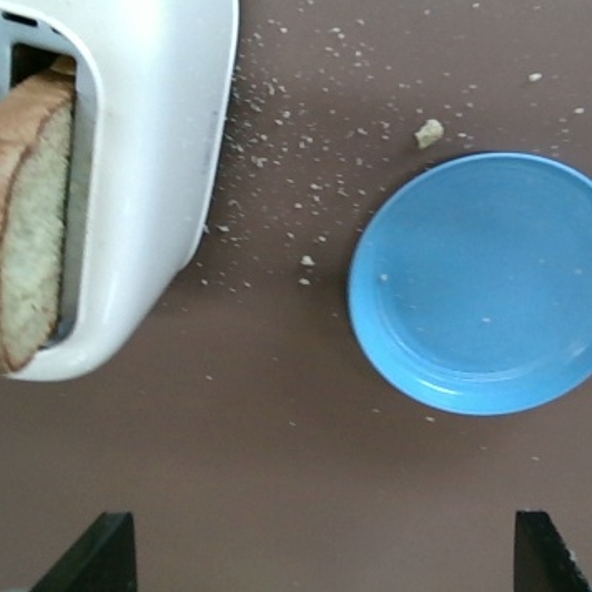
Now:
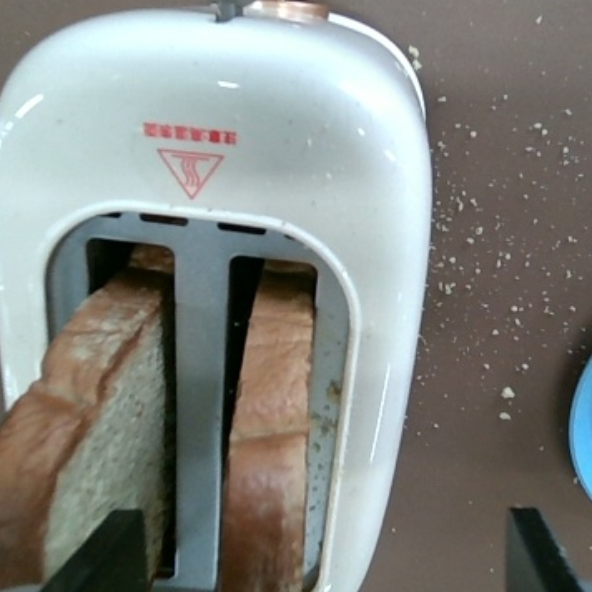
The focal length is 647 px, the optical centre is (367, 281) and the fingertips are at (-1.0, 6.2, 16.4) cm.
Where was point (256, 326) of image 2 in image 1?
[20, 88]
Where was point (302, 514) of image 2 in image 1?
[8, 182]
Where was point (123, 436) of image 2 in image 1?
out of view
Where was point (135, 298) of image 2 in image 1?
out of view
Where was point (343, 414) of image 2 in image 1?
[92, 177]
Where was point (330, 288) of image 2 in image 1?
[84, 75]
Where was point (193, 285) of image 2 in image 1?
out of view
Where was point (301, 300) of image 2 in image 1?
[66, 84]
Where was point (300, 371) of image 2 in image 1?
[39, 112]
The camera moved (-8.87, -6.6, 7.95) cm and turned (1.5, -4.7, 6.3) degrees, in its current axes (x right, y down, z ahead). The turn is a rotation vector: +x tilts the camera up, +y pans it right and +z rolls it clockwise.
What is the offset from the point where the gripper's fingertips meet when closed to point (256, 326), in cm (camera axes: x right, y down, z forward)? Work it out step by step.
Same point in image 1: (20, 88)
Lens distortion: small
With the camera's turn undone = (20, 88) rotated by (-1.5, 4.7, -6.3) degrees = (71, 148)
Disparity in x = 71 − 256 = -185 px
Pixels from centre = 71 − 367 = -296 px
Depth = (focal length × move right − pixels from centre × move ahead) ÷ disparity = (647 × (-8.87) − (-296) × 7.95) ÷ (-185) = (-5738.89 − (-2353.2)) ÷ (-185) = -3385.69 ÷ (-185) = 18.3 cm
Right of the camera = (x − centre x) × depth ÷ focal length = (256 − 367) × 18.3 ÷ 647 = -3.1 cm
Down from the camera = (y − centre y) × depth ÷ focal length = (326 − 281) × 18.3 ÷ 647 = 1.3 cm
From the fingertips = (right, down, depth) − fingertips = (-3.1, 1.3, 18.3) − (-1.0, 6.2, 16.4) = (-2.1, -4.9, 1.9) cm
Would the fingertips close on that exact spot? no
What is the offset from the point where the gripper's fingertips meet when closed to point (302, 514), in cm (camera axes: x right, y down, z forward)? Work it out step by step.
Same point in image 1: (8, 182)
Lens distortion: small
With the camera's turn undone = (8, 182) rotated by (-1.5, 4.7, -6.3) degrees = (68, 238)
Disparity in y = 238 − 514 = -276 px
Pixels from centre = 238 − 281 = -43 px
Depth = (focal length × move down − pixels from centre × move ahead) ÷ disparity = (647 × (-6.6) − (-43) × 7.95) ÷ (-276) = (-4270.2 − (-341.85)) ÷ (-276) = -3928.35 ÷ (-276) = 14.2 cm
Right of the camera = (x − centre x) × depth ÷ focal length = (302 − 367) × 14.2 ÷ 647 = -1.4 cm
Down from the camera = (y − centre y) × depth ÷ focal length = (514 − 281) × 14.2 ÷ 647 = 5.1 cm
From the fingertips = (right, down, depth) − fingertips = (-1.4, 5.1, 14.2) − (-1.0, 6.2, 16.4) = (-0.4, -1.1, -2.2) cm
Would the fingertips close on that exact spot? maybe
